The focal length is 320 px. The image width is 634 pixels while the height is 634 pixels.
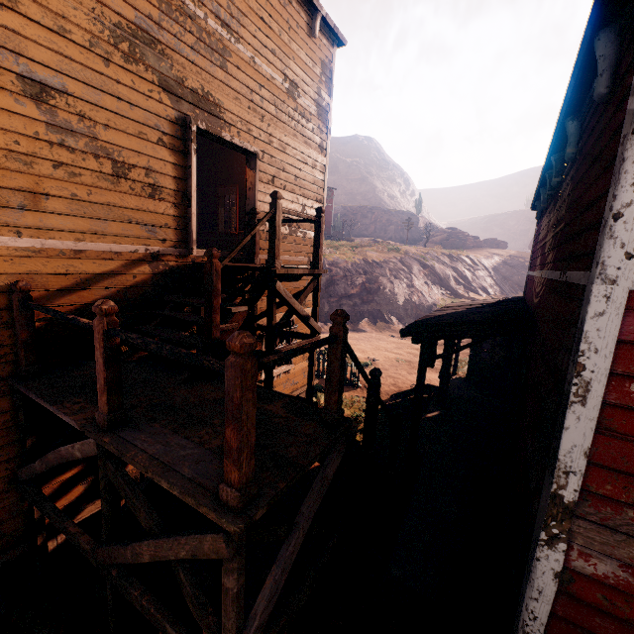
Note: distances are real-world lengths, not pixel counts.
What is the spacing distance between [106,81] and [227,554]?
19.1ft

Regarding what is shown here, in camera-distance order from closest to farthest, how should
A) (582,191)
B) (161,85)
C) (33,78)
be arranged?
(582,191)
(33,78)
(161,85)

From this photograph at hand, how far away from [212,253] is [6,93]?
2.84 metres

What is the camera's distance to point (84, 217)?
174 inches

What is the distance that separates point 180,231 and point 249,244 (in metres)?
1.78

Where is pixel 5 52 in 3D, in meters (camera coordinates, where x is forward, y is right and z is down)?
(3.54, -3.48, -2.96)

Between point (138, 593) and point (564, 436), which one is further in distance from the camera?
point (138, 593)

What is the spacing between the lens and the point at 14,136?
12.1 feet

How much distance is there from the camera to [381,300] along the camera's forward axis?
86.7ft

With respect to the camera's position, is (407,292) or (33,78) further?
(407,292)

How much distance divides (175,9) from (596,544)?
8.25 m

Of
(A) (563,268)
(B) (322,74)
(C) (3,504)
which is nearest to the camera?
(A) (563,268)

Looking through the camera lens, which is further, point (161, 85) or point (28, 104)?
point (161, 85)

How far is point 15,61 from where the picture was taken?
3.61 m

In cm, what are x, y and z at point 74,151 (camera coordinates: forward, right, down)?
(421, -321, -220)

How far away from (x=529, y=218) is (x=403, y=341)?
69.7 m

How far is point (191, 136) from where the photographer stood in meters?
5.48

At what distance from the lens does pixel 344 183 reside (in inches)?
2793

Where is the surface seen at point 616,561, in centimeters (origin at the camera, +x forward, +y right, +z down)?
(220, 208, 169)

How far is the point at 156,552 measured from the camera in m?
2.48

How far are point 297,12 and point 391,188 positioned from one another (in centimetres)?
7280

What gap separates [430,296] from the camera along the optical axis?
28.4m

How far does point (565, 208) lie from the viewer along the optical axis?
13.8 feet
